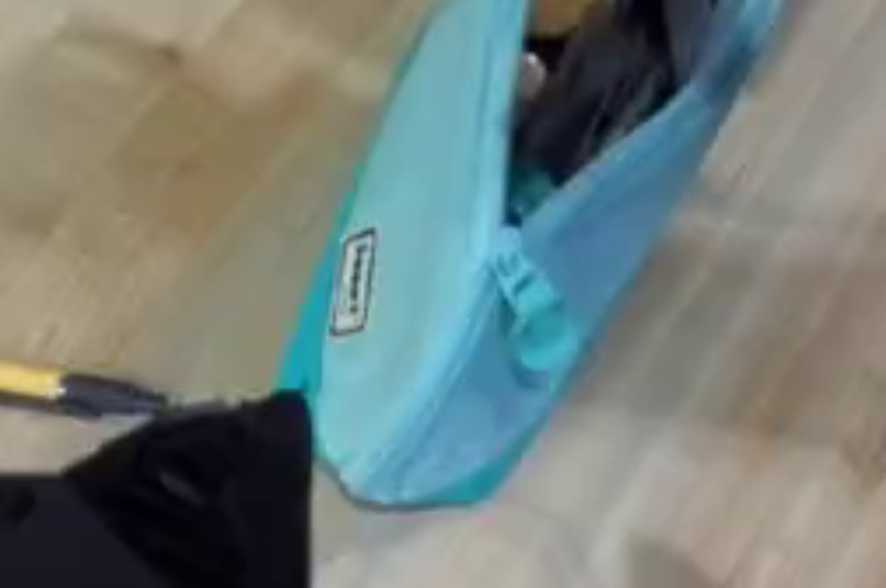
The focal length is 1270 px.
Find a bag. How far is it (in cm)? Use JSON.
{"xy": [460, 299], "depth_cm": 33.0}
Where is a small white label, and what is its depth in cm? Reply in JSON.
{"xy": [351, 278], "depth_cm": 37.1}
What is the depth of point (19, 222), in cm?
43.3
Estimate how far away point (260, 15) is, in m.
0.46
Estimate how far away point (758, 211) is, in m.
0.44
